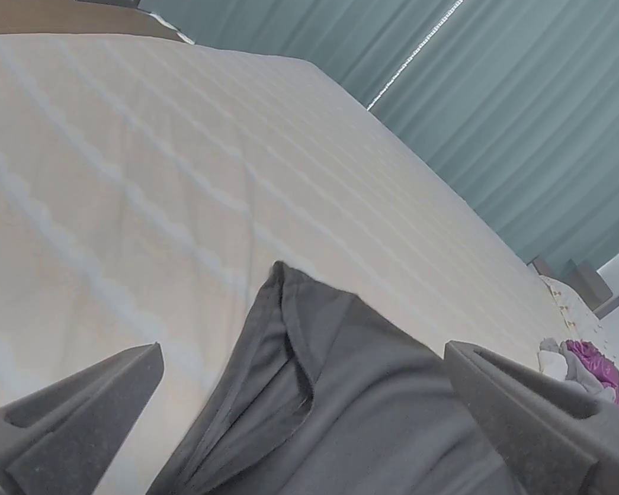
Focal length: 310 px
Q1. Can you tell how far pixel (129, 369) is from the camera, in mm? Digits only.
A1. 79

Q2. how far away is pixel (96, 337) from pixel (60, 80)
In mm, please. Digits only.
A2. 272

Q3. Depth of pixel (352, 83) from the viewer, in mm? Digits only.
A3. 1400

